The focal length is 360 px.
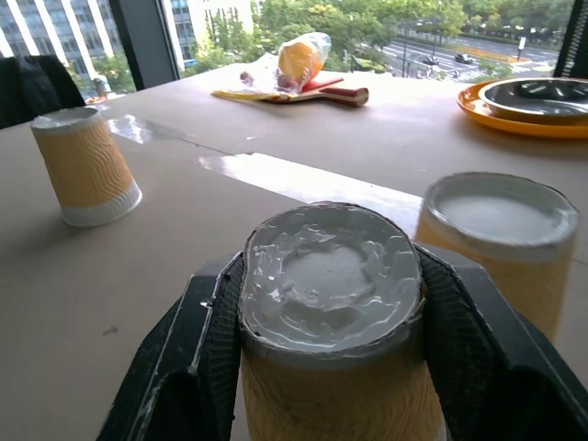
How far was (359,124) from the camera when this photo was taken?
0.46 m

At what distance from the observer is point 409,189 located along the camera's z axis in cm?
30.6

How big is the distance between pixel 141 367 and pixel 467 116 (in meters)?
0.49

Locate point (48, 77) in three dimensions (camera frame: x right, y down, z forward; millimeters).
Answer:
(-616, -365, 934)

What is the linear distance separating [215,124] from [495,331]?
1.644ft

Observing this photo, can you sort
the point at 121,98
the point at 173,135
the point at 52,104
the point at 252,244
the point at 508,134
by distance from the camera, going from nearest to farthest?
1. the point at 252,244
2. the point at 508,134
3. the point at 173,135
4. the point at 121,98
5. the point at 52,104

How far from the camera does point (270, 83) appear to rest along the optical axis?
2.014ft

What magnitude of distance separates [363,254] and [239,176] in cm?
27.6

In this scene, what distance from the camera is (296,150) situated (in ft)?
1.32

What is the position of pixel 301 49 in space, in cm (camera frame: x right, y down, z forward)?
(2.0, -26.6, 56.9)

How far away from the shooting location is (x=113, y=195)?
31.1 cm

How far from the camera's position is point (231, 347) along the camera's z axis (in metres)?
0.08

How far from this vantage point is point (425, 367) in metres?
0.09

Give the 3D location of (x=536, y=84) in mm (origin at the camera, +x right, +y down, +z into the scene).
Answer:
(308, -169, 455)

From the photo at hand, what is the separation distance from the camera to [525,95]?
0.46 m

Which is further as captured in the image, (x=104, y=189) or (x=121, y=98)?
(x=121, y=98)

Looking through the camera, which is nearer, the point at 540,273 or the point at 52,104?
the point at 540,273

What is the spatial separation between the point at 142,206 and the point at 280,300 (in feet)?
0.91

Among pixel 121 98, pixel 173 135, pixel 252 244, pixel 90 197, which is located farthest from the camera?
pixel 121 98

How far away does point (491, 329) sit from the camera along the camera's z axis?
0.06 metres

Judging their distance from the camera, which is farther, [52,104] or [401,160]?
[52,104]

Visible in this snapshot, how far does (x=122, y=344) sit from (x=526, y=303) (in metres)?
0.19

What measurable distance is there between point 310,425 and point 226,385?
0.02 meters
